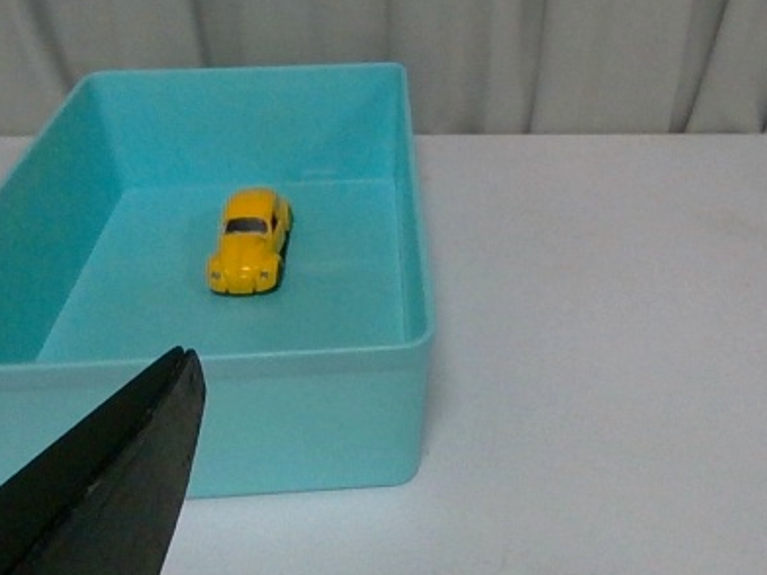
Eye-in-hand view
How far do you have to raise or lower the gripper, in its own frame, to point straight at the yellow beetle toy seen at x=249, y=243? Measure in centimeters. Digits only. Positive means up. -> -20.9
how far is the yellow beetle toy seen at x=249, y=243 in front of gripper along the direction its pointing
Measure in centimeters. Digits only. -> 33.6
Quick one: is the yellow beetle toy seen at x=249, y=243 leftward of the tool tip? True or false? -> true
